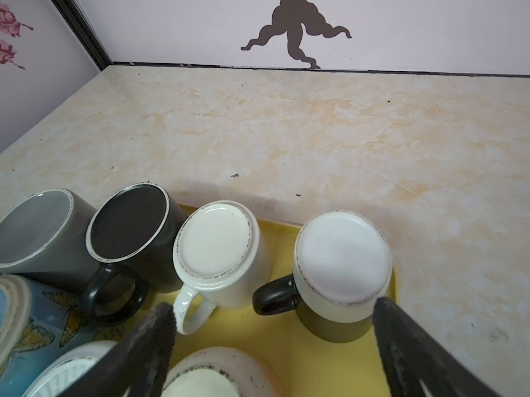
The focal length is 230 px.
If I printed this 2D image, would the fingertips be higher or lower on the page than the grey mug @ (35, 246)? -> lower
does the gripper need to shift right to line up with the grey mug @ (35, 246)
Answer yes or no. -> no
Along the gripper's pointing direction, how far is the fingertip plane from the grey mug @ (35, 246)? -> ~9.1 cm
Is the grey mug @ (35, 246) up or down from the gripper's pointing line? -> down
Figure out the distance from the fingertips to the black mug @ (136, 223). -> ~17.8 cm
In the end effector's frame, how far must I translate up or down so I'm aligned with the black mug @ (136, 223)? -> down: 4.5 cm
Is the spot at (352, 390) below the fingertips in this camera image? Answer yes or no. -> yes
